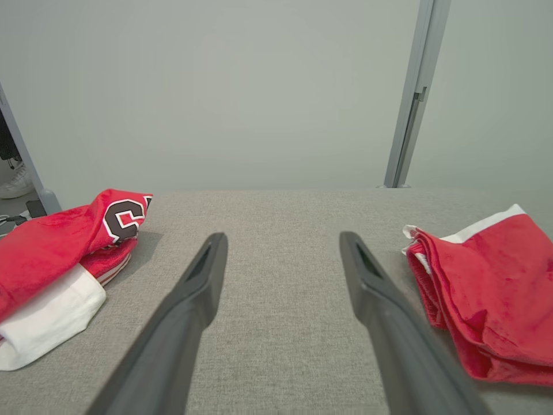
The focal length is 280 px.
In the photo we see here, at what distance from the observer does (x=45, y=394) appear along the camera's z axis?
202 mm

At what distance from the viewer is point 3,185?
52.38 inches

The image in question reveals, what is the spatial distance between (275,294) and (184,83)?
59.6 centimetres

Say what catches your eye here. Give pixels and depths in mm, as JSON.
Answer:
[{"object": "garment", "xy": [508, 294], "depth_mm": 212}]

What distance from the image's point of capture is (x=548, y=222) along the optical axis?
15.01 inches

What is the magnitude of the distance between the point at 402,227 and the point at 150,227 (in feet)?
1.119

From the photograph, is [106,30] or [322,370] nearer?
[322,370]

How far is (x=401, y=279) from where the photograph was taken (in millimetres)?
280

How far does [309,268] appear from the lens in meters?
0.303

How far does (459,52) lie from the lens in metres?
0.644

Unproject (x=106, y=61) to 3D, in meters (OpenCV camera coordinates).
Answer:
(-0.384, -0.330, 0.657)

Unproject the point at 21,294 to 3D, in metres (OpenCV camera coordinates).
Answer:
(-0.208, 0.070, 0.228)

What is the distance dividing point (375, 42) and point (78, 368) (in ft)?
2.477

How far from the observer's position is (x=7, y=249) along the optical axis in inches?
10.18

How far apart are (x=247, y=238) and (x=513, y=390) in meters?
0.289

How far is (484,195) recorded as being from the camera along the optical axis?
0.469 m

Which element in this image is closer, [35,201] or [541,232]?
[541,232]

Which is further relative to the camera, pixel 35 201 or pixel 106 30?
pixel 35 201
